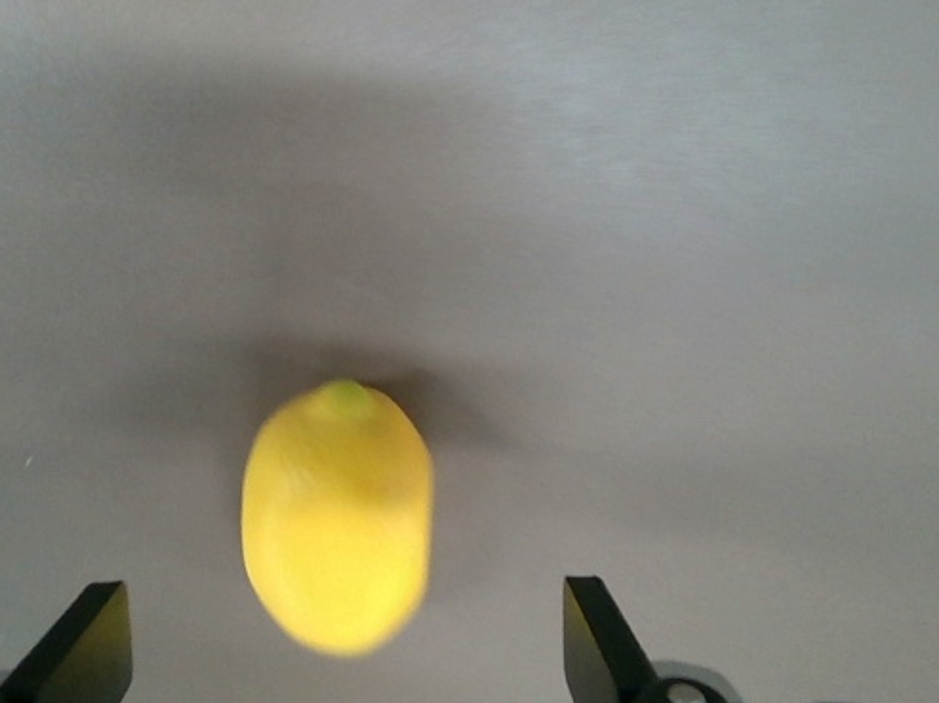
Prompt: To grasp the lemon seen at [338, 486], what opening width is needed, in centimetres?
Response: My estimate is 5.7 cm.

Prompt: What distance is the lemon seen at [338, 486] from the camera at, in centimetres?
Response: It's 21.2 cm away.

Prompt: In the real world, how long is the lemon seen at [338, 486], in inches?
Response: around 3.3 in

